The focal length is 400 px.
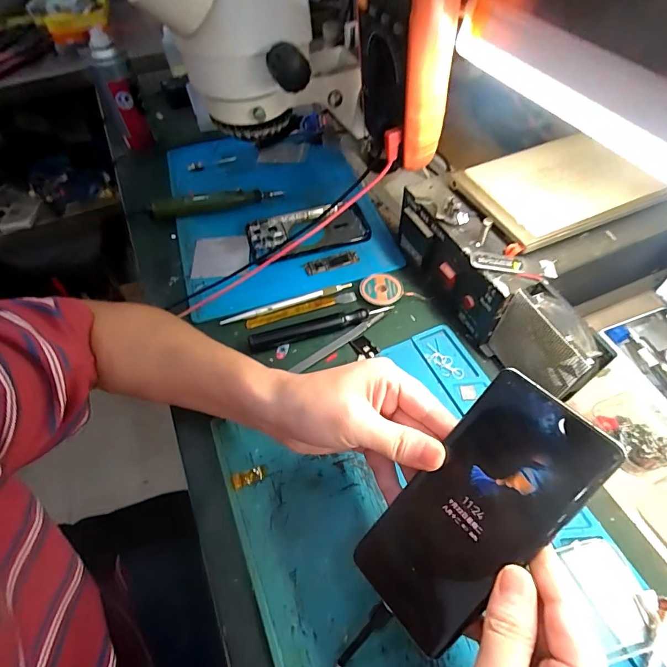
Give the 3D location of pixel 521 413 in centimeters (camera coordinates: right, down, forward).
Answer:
(10.6, 4.5, 22.7)

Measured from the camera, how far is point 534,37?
231 mm

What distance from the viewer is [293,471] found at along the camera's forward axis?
0.333m

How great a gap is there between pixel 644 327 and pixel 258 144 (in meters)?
0.558

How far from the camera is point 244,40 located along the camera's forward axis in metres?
0.335

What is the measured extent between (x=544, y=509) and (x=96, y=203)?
1061 millimetres

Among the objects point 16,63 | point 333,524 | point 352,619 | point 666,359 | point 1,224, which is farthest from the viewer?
point 1,224

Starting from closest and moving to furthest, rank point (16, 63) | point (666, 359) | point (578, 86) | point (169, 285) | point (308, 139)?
1. point (578, 86)
2. point (666, 359)
3. point (169, 285)
4. point (308, 139)
5. point (16, 63)

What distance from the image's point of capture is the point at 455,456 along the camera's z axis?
24.0 cm

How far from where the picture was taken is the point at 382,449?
24.8 cm

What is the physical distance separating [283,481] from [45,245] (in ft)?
4.709

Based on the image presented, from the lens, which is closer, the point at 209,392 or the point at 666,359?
the point at 209,392

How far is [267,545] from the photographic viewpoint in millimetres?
300

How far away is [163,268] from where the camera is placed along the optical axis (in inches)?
18.93

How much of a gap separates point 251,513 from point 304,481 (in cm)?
4.7

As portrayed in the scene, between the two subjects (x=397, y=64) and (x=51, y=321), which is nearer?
(x=397, y=64)

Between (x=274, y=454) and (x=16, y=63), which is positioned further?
(x=16, y=63)

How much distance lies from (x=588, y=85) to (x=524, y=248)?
5.57 inches

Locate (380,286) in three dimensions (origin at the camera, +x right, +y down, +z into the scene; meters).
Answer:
(0.052, -0.052, 0.439)

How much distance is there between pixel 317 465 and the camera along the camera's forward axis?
0.336 meters

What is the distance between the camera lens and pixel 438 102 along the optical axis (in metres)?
0.303

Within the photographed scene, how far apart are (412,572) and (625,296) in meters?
0.367

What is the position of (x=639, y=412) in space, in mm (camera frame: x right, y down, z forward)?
(268, 69, 352)
